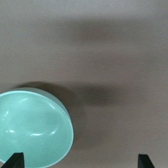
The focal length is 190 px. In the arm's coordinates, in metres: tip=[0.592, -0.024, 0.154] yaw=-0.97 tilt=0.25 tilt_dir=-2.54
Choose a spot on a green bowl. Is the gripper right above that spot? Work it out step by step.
Green bowl: at (25, 129)
Spot straight below the gripper: (87, 91)
Offset right in the picture ~ -0.106 m
Offset up in the picture ~ -0.064 m
Picture right, in the arm's axes = (cos(yaw), sin(yaw)) = (cos(-0.97), sin(-0.97)) = (0.565, -0.825)
Picture up, in the arm's axes = (-sin(yaw), cos(yaw)) = (0.825, 0.565)
Move = offset right * picture right + offset up * picture up = -0.106 * (0.565, -0.825) + (-0.064) * (0.825, 0.565) = (-0.113, 0.051) m
Target = tip + move = (0.592, -0.024) + (-0.113, 0.051) = (0.479, 0.027) m
Length of the move = sqrt((-0.113)**2 + 0.051**2) = 0.124 m
Lined up (within 0.02 m)? 0.124 >= 0.02, so no
